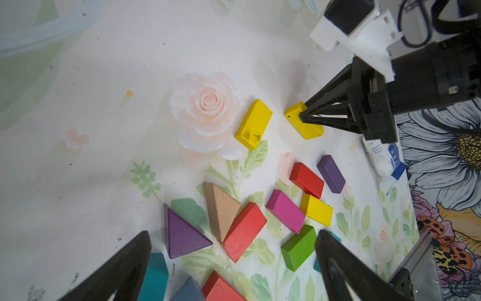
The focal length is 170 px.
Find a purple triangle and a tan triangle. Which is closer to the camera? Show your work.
Purple triangle: pixel (182, 235), depth ≈ 15.5 cm
Tan triangle: pixel (221, 208), depth ≈ 17.6 cm
Compare the depths: 15.5 < 17.6
Closer: purple triangle
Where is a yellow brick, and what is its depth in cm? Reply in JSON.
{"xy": [303, 125], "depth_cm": 27.6}
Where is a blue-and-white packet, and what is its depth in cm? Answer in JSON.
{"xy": [384, 161], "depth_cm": 36.1}
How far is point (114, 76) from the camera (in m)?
0.17
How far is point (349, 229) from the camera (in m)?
0.33
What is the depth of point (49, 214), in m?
0.14
